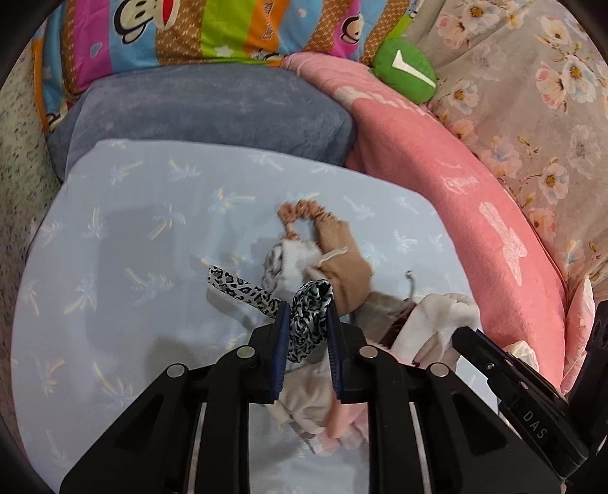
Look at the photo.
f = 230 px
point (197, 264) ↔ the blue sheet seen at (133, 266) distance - 6.8 cm
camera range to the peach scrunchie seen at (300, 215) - 27.3 cm
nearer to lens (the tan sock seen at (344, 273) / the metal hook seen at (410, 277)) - the tan sock
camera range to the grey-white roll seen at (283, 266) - 19.7 cm
